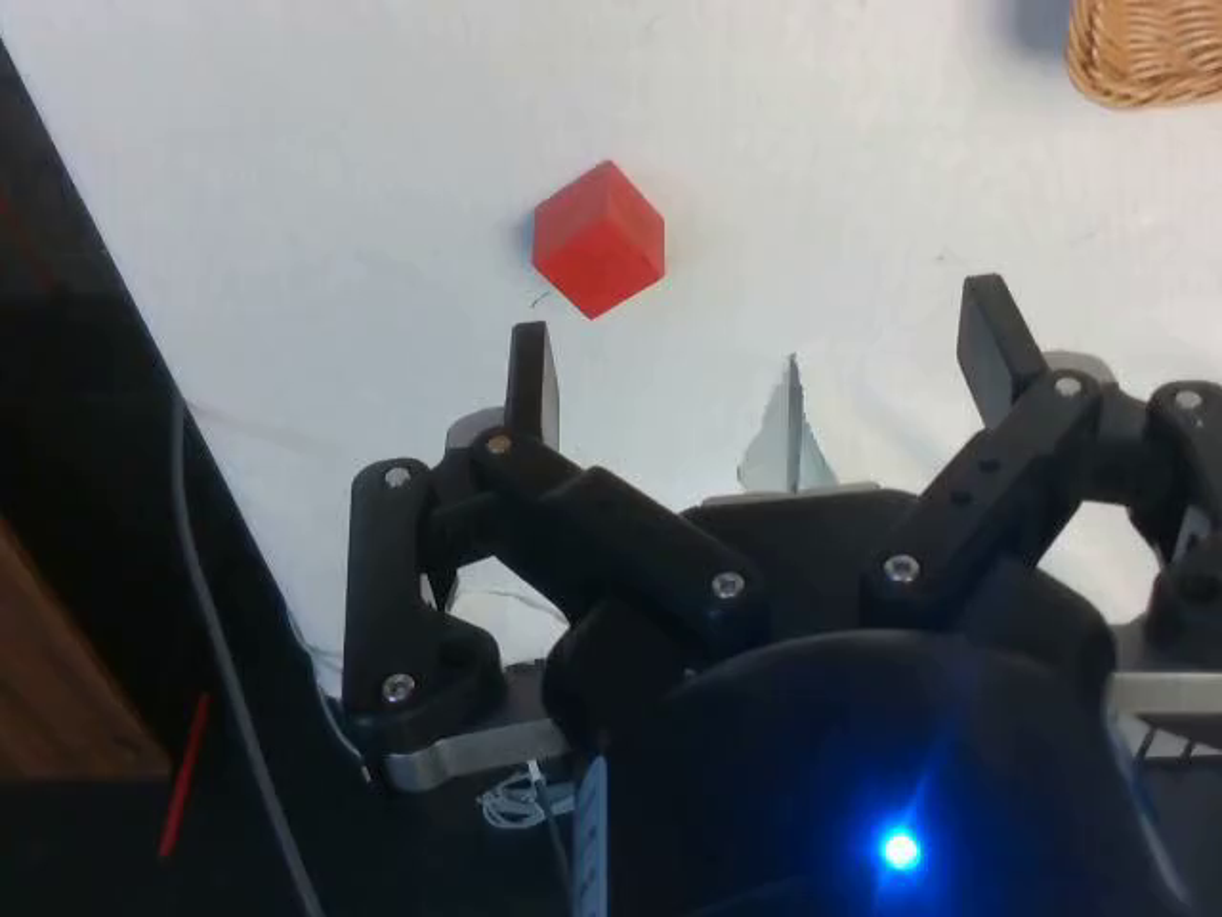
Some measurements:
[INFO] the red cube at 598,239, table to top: 5.3 cm.
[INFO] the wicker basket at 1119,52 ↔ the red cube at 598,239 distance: 24.4 cm.
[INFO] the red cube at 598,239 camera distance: 57.3 cm.
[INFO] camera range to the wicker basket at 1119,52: 50.0 cm.
